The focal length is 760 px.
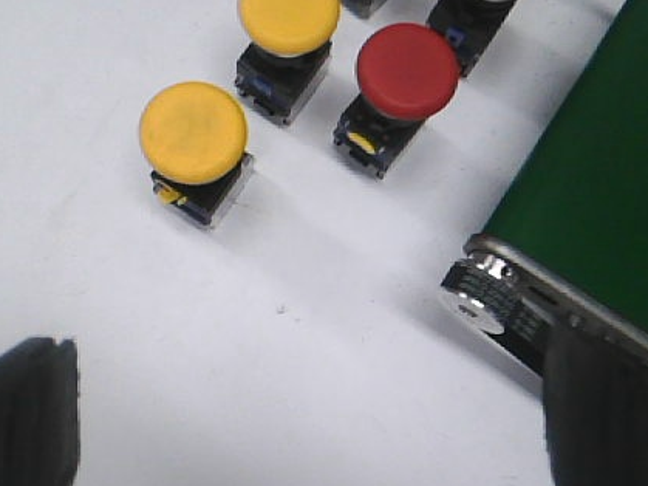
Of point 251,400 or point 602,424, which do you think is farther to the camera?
point 251,400

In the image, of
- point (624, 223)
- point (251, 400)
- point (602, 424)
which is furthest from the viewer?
point (251, 400)

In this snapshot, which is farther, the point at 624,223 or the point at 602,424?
the point at 624,223

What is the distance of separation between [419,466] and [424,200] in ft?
0.379

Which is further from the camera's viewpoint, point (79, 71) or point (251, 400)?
point (79, 71)

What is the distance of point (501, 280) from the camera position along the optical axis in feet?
0.892

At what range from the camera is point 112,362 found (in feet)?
1.060

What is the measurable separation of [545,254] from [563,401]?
0.546ft

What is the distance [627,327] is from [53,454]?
219 mm

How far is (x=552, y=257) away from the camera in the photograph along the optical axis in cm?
27.6

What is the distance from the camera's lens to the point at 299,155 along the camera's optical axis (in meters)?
0.350

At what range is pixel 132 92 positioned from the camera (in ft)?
1.147

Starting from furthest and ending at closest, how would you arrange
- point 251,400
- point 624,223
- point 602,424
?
point 251,400, point 624,223, point 602,424

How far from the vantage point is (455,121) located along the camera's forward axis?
1.177 ft

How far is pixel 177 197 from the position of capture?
303mm

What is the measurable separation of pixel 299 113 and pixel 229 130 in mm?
86

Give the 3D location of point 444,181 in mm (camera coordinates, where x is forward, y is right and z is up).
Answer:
(352, 56, 28)

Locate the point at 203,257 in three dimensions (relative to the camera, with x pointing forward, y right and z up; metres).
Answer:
(0.336, -0.053, -0.006)

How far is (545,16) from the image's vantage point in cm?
37.4

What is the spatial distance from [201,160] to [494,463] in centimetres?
17.7

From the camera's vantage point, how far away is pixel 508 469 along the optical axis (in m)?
0.327

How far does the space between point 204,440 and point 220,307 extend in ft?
0.181

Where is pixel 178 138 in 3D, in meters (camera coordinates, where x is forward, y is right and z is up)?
(0.268, -0.051, 0.037)
